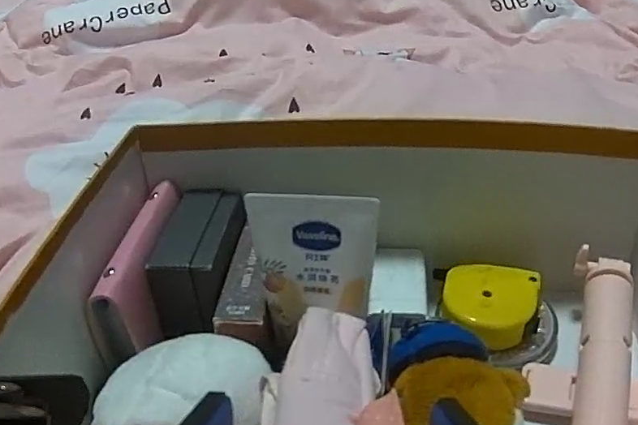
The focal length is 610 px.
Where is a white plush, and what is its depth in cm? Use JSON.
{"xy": [173, 384], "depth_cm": 23.1}
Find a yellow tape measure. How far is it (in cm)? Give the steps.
Location: (489, 303)
Edges: (439, 303), (539, 314)
Size in the image = sqrt((539 - 439)^2 + (314 - 303)^2) = 101 px
True size: about 5.5 cm
Distance = focal length * true size / size in the image = 610 * 5.5 / 101 = 33.2 cm
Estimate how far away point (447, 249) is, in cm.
35.4
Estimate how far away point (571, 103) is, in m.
0.448
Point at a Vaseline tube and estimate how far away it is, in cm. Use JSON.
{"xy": [315, 251], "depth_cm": 27.0}
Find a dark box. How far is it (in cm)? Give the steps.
Location: (181, 262)
Edges: (153, 250), (226, 273)
Size in the image = sqrt((226 - 153)^2 + (273 - 250)^2) = 77 px
True size: about 3.8 cm
Distance = focal length * true size / size in the image = 610 * 3.8 / 77 = 30.1 cm
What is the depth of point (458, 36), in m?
0.669
